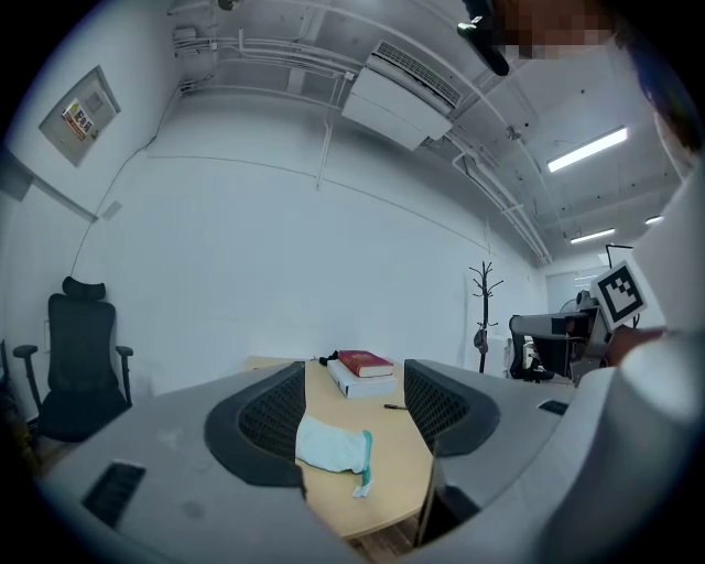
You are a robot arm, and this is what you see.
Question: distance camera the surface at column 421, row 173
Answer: Looks like 1738 mm.

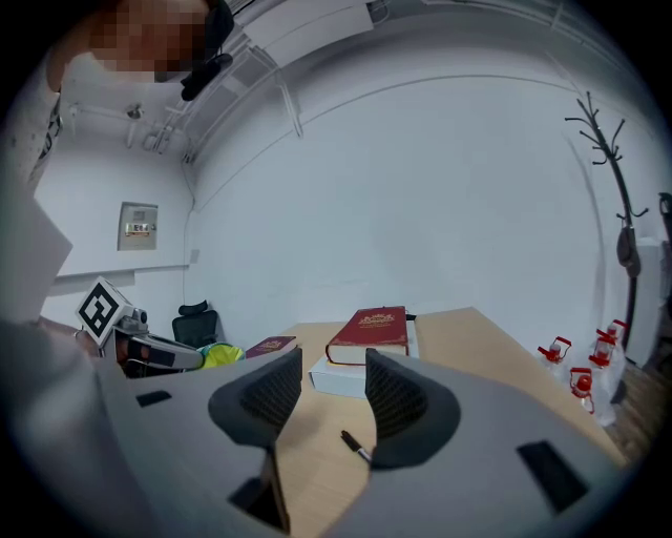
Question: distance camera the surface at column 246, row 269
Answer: Looks like 1162 mm.

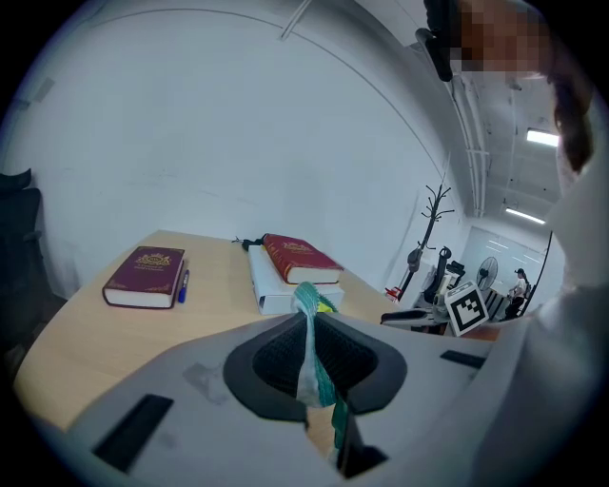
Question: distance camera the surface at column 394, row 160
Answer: Looks like 1029 mm.

